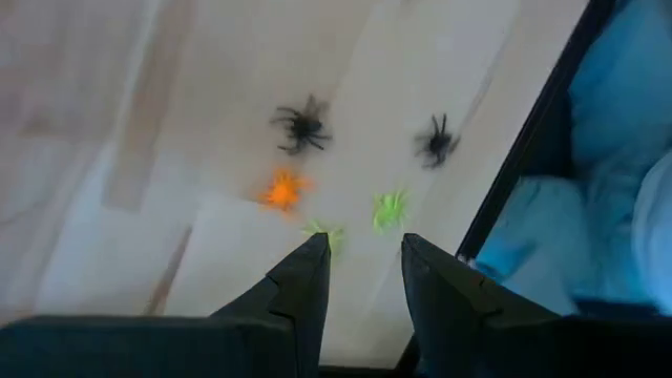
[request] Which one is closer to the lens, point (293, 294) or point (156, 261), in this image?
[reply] point (293, 294)
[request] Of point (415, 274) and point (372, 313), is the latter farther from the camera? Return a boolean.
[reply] True
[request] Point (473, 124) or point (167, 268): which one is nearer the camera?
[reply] point (167, 268)
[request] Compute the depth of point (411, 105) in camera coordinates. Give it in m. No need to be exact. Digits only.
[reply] 0.21
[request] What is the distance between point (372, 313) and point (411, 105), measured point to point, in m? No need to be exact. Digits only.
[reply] 0.16
